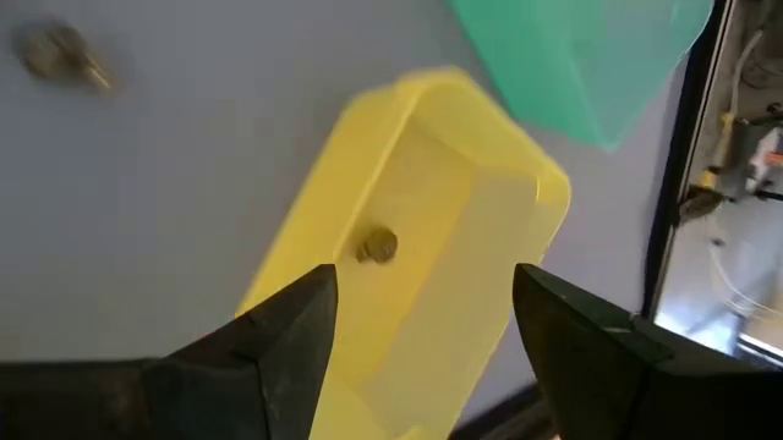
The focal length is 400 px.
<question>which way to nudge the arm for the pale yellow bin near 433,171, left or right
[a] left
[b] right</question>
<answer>[b]</answer>
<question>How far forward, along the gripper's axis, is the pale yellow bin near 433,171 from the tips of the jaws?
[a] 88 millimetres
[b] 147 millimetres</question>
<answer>[b]</answer>
